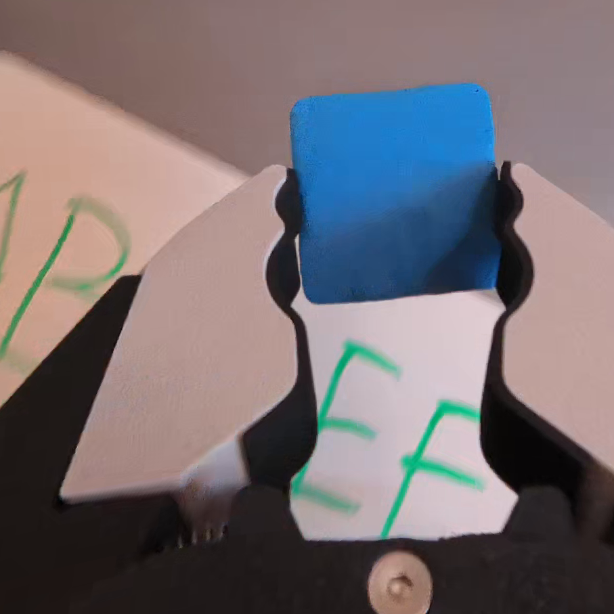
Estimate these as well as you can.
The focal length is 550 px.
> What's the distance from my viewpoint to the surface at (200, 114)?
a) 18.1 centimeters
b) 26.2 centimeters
b
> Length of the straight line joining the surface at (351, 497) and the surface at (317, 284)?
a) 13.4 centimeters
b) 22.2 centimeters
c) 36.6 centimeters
a
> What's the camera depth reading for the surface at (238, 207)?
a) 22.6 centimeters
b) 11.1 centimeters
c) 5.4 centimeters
b
